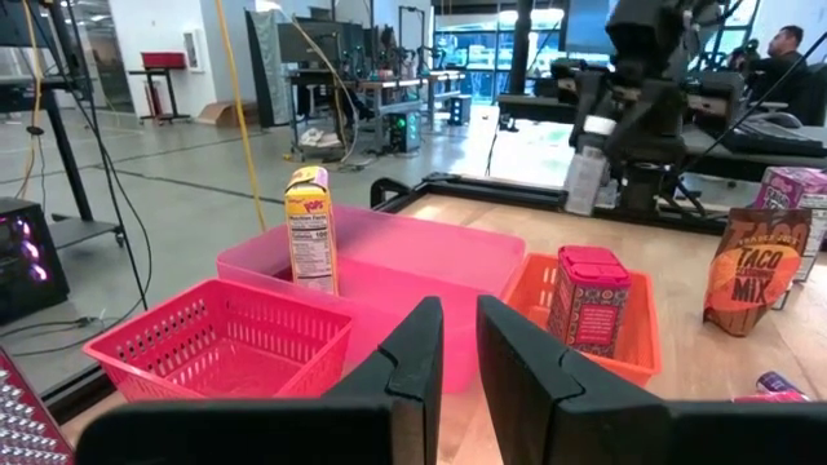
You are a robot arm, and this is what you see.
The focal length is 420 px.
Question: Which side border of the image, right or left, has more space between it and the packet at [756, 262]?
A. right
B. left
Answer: B.

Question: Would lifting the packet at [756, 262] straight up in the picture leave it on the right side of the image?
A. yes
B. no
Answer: A.

